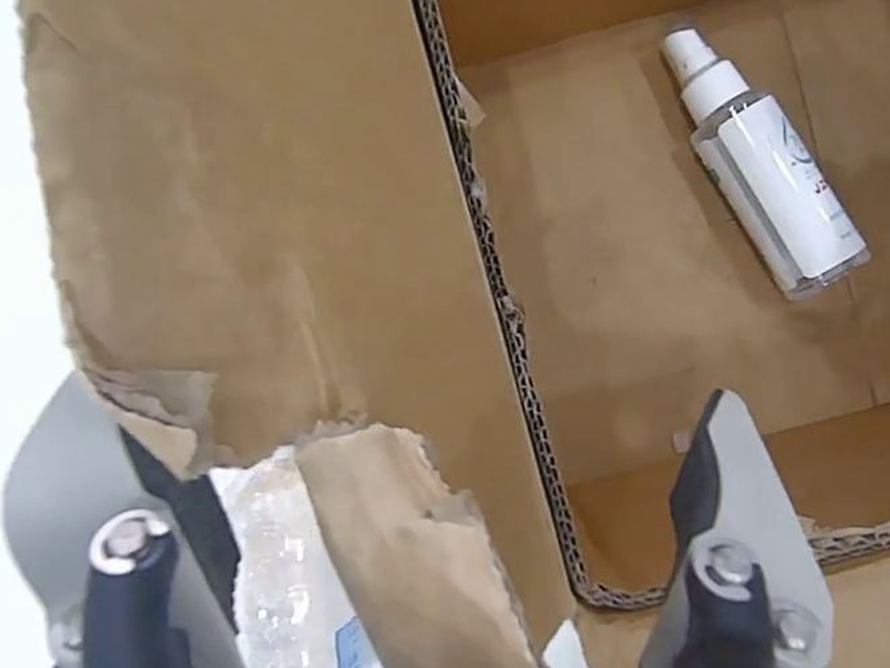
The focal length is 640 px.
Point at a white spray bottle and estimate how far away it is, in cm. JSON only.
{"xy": [770, 181], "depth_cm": 30.8}
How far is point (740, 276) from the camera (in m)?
0.34
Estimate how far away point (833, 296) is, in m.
0.34
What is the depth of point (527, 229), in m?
0.35
